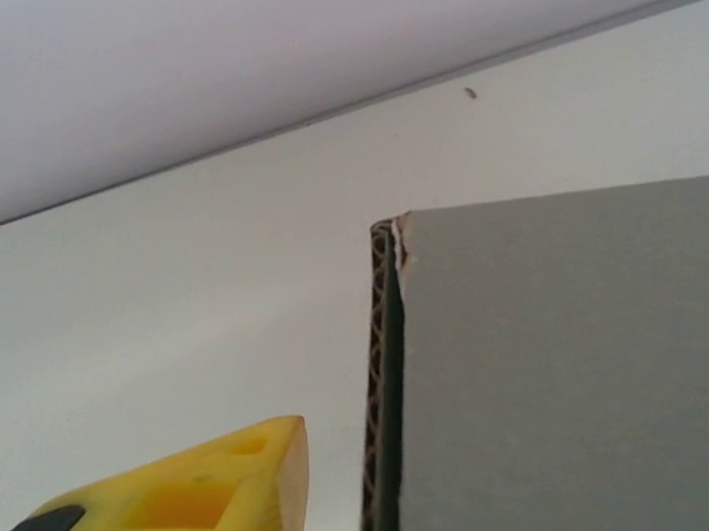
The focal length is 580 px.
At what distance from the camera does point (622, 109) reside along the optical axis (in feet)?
1.463

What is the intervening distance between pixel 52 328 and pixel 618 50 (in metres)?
0.489

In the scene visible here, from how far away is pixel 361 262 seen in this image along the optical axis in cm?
39.6

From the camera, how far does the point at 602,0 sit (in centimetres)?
48.1

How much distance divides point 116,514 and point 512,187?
1.282ft

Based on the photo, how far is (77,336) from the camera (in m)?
0.383

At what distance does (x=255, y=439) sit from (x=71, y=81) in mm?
356

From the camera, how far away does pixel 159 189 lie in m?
0.433

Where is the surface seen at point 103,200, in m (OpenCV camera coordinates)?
(-0.186, -0.048, 0.430)

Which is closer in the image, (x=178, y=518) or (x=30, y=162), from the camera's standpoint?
(x=178, y=518)

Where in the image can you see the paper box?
(611, 378)

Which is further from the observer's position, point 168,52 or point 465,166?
point 465,166

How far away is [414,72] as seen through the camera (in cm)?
47.4

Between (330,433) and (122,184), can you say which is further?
(122,184)

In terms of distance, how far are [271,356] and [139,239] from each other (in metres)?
0.134

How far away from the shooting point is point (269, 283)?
1.291 feet

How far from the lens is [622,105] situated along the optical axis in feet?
1.468

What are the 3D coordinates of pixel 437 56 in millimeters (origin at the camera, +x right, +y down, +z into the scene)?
(69, -174, 468)
